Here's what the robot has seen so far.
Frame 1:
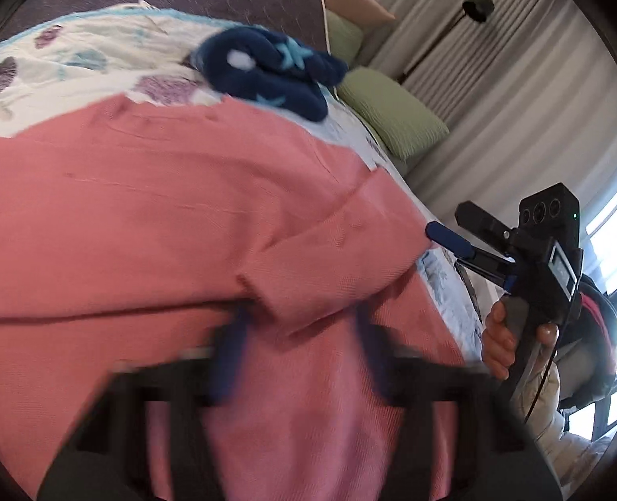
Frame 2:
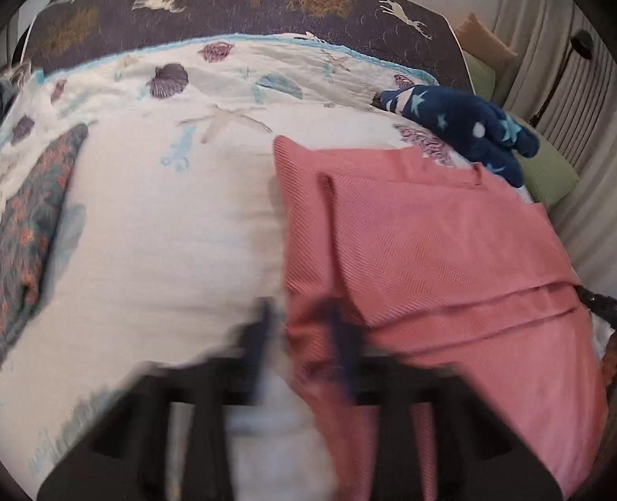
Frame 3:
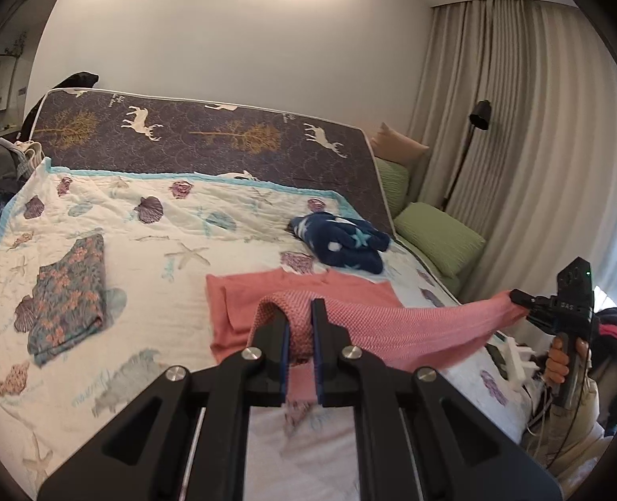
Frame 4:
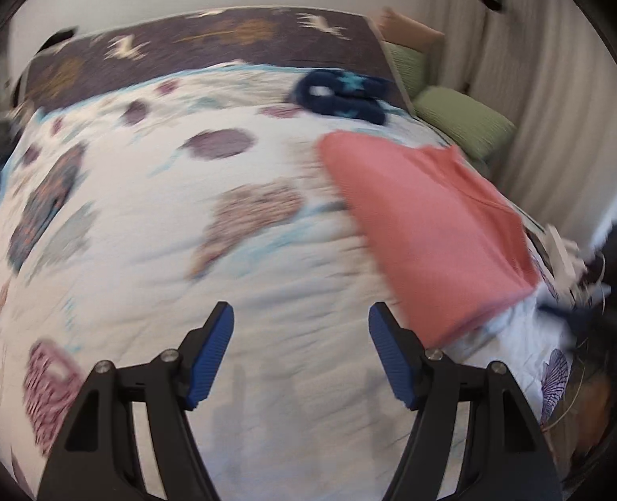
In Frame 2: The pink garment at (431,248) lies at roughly 138 mm from the camera.
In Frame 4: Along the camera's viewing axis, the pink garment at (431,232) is 178 mm out.
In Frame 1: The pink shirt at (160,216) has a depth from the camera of 118 mm.
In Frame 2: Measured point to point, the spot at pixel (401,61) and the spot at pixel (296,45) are 399 mm apart.
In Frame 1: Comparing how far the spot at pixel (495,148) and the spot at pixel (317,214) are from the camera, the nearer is the spot at pixel (317,214).
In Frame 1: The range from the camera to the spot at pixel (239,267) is 125 mm.
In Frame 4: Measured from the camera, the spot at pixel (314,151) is 314 mm away.
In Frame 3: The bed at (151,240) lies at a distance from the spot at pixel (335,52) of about 1464 mm.
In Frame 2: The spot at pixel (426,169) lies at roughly 213 mm from the camera.
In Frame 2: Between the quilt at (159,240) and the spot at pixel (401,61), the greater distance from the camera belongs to the spot at pixel (401,61).
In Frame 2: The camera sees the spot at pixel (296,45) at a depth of 468 mm.
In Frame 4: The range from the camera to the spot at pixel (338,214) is 223 mm.
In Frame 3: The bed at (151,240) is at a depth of 518 mm.
